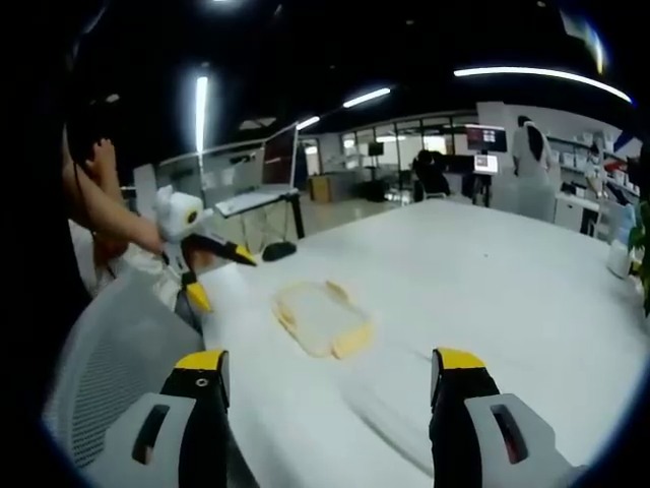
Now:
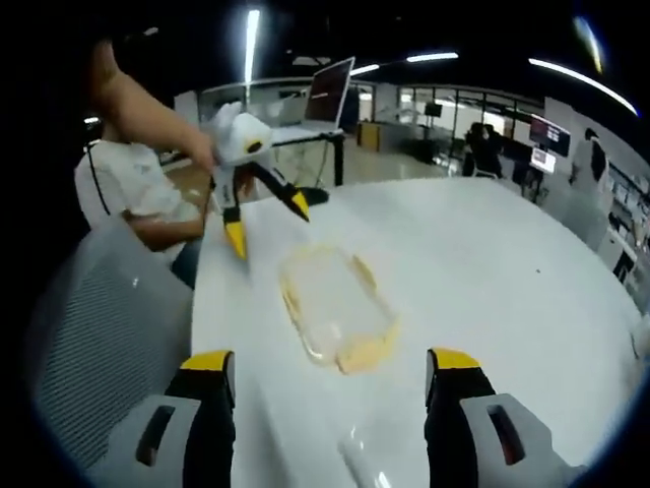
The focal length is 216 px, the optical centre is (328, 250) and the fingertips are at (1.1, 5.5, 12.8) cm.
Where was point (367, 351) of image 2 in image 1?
[352, 341]
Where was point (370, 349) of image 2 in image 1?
[354, 340]
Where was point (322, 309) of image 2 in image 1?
[310, 322]
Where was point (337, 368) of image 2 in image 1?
[333, 356]
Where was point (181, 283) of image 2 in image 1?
[190, 328]
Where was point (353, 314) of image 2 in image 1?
[335, 320]
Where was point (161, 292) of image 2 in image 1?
[176, 334]
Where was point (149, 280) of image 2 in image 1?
[164, 323]
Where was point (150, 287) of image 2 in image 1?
[166, 329]
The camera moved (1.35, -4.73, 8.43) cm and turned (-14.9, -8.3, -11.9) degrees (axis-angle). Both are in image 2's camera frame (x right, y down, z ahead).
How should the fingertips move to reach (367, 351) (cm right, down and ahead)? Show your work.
Same point in image 1: (352, 341)
Lens distortion: small
Corrected for the turn = (352, 341) rotated by (14.9, 8.3, 11.9) degrees = (369, 287)
Shift in y = 287 - 351 = -64 px
Pixels from centre = 287 - 250 = 37 px
Depth = (focal length × move down - pixels from centre × move ahead) / shift = (216 × (-4.73) - 37 × 8.43) / (-64) = (-1021.68 - 311.91) / (-64) = -1333.59 / (-64) = 20.8 cm
Right of the camera ≈ 4.1 cm
Down from the camera ≈ 10.6 cm
Offset = (right, down, depth) - fingertips = (4.1, 10.6, 20.8) - (1.1, 5.5, 12.8) = (3.0, 5.1, 8.0) cm
Would the fingertips close on that exact spot? no
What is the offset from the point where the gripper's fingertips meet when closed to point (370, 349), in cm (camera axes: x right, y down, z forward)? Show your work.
Same point in image 1: (354, 340)
Lens distortion: small
Corrected for the turn = (354, 340) rotated by (14.9, 8.3, 11.9) degrees = (371, 287)
Shift in y = 287 - 349 = -62 px
Pixels from centre = 287 - 250 = 37 px
Depth = (focal length × move down - pixels from centre × move ahead) / shift = (216 × (-4.73) - 37 × 8.43) / (-62) = (-1021.68 - 311.91) / (-62) = -1333.59 / (-62) = 21.5 cm
Right of the camera ≈ 4.6 cm
Down from the camera ≈ 10.7 cm
Offset = (right, down, depth) - fingertips = (4.6, 10.7, 21.5) - (1.1, 5.5, 12.8) = (3.5, 5.2, 8.7) cm
Would the fingertips close on that exact spot? no
